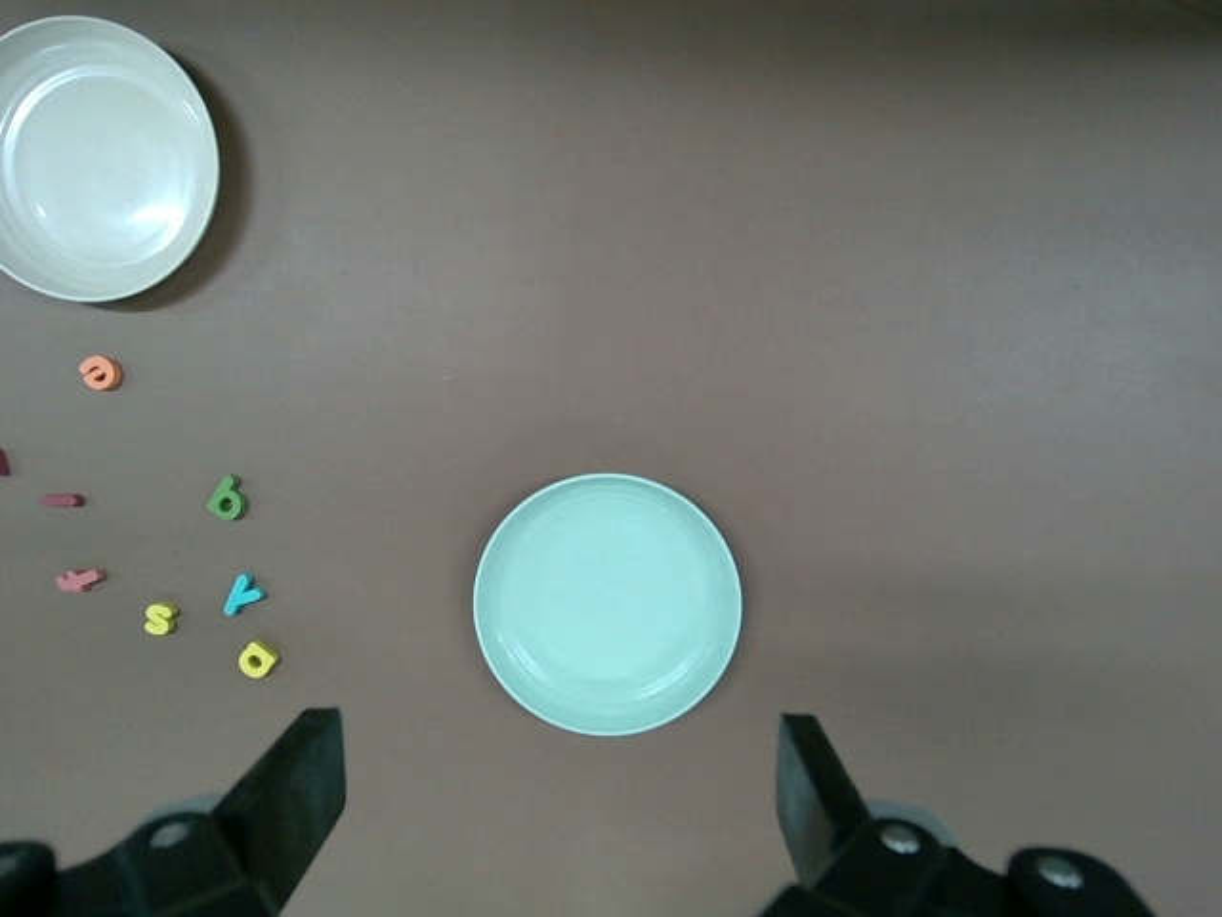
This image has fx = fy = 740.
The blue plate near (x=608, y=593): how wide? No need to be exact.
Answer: roughly 8 in
